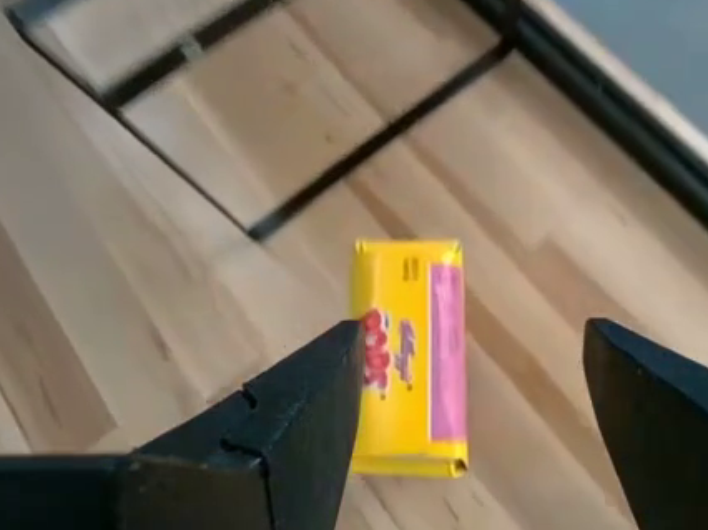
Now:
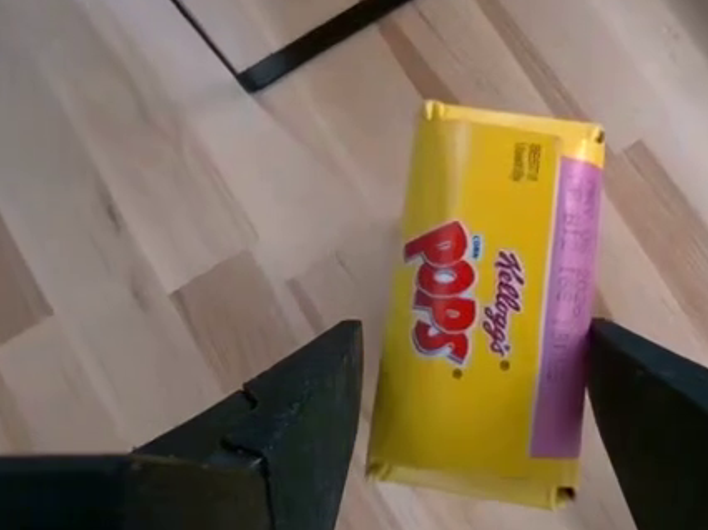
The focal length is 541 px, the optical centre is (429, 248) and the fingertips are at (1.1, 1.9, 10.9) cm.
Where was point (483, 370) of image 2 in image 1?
[397, 392]
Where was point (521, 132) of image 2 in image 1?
[407, 252]
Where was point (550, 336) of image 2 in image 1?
[436, 366]
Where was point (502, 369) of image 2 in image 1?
[408, 390]
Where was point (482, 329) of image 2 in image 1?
[395, 368]
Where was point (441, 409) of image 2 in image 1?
[375, 419]
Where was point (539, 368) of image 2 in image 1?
[430, 386]
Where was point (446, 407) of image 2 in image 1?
[378, 417]
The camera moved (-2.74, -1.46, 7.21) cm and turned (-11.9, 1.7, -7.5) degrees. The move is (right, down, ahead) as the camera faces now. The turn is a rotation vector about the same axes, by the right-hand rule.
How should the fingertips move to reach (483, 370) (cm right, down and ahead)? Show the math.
In image 1: (397, 392)
Lens distortion: small
Without the rotation = (397, 392) rotated by (11.9, -1.7, 7.5) degrees = (371, 271)
Shift in x = 371 − 483 = -112 px
Pixels from centre = 371 − 429 = -58 px
Depth = (focal length × move right − pixels from centre × move ahead) ÷ shift = (541 × (-2.74) − (-58) × 7.21) ÷ (-112) = (-1482.34 − (-418.18)) ÷ (-112) = -1064.16 ÷ (-112) = 9.5 cm
Right of the camera = (x − centre x) × depth ÷ focal length = (483 − 429) × 9.5 ÷ 541 = 0.9 cm
Down from the camera = (y − centre y) × depth ÷ focal length = (370 − 248) × 9.5 ÷ 541 = 2.1 cm
From the fingertips = (right, down, depth) − fingertips = (0.9, 2.1, 9.5) − (1.1, 1.9, 10.9) = (-0.2, 0.2, -1.4) cm
Between the fingers? yes
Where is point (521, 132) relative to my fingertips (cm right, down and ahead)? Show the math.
In image 1: (407, 252)
Lens distortion: small
Without the rotation = (407, 252) rotated by (11.9, -1.7, 7.5) degrees = (397, 134)
Shift in x = 397 − 521 = -124 px
Pixels from centre = 397 − 429 = -32 px
Depth = (focal length × move right − pixels from centre × move ahead) ÷ shift = (541 × (-2.74) − (-32) × 7.21) ÷ (-124) = (-1482.34 − (-230.72)) ÷ (-124) = -1251.62 ÷ (-124) = 10.1 cm
Right of the camera = (x − centre x) × depth ÷ focal length = (521 − 429) × 10.1 ÷ 541 = 1.7 cm
Down from the camera = (y − centre y) × depth ÷ focal length = (132 − 248) × 10.1 ÷ 541 = -2.2 cm
From the fingertips = (right, down, depth) − fingertips = (1.7, -2.2, 10.1) − (1.1, 1.9, 10.9) = (0.6, -4.1, -0.8) cm
Between the fingers? no
